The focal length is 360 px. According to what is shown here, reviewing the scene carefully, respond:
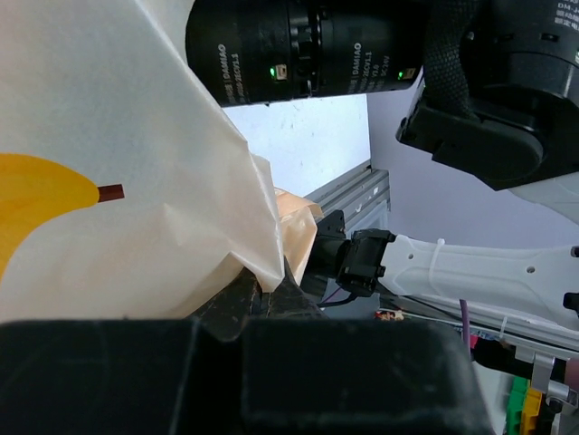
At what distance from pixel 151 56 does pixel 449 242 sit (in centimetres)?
72.3

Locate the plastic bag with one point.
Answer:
[118, 255]

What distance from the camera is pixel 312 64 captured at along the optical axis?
0.502 feet

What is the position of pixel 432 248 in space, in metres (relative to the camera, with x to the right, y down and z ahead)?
(0.175, 0.032, 0.412)

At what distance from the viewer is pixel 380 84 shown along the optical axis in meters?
0.164

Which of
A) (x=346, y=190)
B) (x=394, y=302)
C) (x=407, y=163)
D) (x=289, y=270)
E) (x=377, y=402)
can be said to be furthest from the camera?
(x=394, y=302)

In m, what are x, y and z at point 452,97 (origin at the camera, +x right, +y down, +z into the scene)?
(0.065, -0.047, 0.135)

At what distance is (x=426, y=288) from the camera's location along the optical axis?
0.406m

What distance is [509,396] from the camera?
6.986 ft

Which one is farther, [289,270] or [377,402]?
[289,270]

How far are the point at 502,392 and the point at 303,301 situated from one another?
2.664 m

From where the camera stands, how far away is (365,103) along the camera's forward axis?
64.3cm

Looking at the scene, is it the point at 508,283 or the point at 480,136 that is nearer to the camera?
the point at 480,136

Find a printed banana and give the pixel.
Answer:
(45, 194)

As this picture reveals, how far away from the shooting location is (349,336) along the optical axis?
0.109 feet

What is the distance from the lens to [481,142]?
143mm

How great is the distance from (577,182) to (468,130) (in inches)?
2.56

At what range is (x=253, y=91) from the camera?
16.1cm

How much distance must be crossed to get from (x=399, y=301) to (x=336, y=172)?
36.4cm
